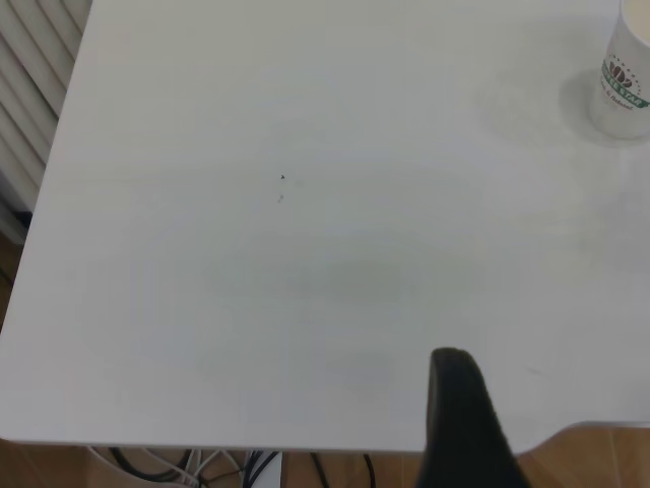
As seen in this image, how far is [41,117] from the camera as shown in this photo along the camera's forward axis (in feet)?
3.664

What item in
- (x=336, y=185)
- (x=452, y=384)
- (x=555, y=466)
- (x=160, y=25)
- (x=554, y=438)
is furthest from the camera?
(x=555, y=466)

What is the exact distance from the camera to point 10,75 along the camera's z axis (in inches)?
40.13

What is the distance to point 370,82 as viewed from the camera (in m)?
0.618

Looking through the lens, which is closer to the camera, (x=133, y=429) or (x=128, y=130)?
(x=133, y=429)

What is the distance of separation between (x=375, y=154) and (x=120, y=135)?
0.812ft

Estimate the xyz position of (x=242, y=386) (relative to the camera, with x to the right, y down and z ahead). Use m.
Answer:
(-0.071, 0.108, 0.494)

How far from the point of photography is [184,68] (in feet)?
2.096

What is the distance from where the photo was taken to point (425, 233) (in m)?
0.543

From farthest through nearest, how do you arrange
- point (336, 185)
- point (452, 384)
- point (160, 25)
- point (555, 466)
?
point (555, 466) → point (160, 25) → point (336, 185) → point (452, 384)

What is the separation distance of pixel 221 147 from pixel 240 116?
4.0 centimetres

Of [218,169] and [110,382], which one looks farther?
[218,169]

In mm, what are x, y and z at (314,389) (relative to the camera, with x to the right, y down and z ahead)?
(-14, 109, 490)

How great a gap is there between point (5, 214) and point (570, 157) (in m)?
1.143

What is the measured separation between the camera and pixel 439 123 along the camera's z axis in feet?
1.945

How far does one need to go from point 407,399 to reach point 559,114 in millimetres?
307

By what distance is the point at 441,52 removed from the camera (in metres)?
0.630

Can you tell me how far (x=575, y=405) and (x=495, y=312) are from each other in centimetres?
9.0

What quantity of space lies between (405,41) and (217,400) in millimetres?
399

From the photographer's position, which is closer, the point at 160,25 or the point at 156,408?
the point at 156,408

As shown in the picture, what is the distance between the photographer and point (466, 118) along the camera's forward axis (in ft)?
1.947

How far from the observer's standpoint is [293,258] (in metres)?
0.540

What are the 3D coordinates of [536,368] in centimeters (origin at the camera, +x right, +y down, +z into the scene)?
(15.9, 9.1, 48.8)
